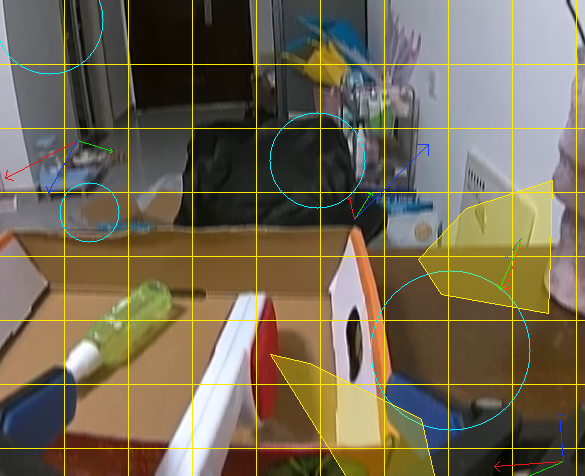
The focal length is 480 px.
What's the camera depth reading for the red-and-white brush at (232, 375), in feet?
approx. 0.8ft
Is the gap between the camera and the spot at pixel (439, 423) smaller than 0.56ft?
yes
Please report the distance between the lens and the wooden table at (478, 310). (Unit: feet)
approx. 1.4ft
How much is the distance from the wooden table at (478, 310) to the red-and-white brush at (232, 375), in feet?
approx. 0.9ft
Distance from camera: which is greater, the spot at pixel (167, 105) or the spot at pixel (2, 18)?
the spot at pixel (167, 105)
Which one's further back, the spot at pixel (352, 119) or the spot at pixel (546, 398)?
the spot at pixel (352, 119)
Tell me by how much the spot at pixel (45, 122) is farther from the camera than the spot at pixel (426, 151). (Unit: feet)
approx. 2.9ft
